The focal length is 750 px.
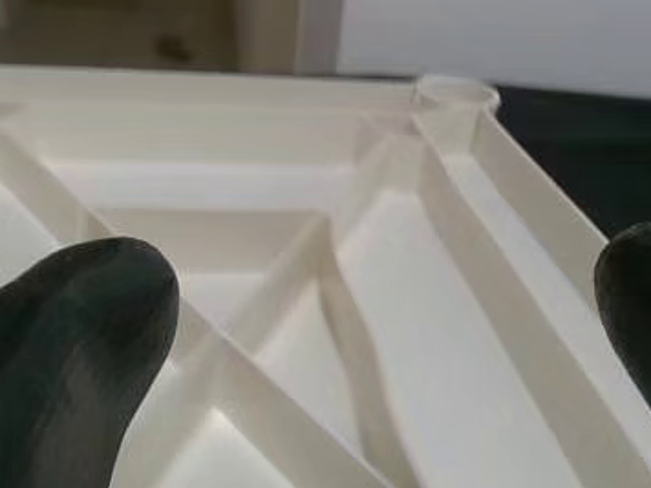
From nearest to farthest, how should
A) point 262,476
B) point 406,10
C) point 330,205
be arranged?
1. point 262,476
2. point 330,205
3. point 406,10

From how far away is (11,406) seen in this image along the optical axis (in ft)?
0.21

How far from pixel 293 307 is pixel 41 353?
22.4 centimetres

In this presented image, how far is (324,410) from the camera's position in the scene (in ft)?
0.81

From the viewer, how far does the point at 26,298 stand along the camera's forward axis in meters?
0.07

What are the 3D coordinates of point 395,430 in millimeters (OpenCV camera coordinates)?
(23, 62, 249)

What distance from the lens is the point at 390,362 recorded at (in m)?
0.28

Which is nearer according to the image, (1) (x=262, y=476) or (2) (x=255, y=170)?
(1) (x=262, y=476)

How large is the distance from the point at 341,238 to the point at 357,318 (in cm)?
5.3

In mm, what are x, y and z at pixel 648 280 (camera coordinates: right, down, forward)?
(39, 4, 90)

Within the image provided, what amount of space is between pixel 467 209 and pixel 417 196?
3.3 cm

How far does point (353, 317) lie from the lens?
297mm

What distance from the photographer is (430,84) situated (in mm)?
460

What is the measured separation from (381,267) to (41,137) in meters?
0.18

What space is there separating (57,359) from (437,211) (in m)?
0.30

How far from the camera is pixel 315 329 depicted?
0.28 metres

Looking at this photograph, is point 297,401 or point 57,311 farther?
point 297,401

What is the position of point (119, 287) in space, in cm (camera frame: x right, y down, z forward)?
(-2.4, 0.5, 8.6)

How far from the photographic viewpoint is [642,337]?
91mm

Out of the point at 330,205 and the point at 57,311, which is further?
the point at 330,205

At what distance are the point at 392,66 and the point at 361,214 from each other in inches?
7.12

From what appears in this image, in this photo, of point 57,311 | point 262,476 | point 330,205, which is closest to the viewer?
point 57,311

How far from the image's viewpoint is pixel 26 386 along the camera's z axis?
0.07m
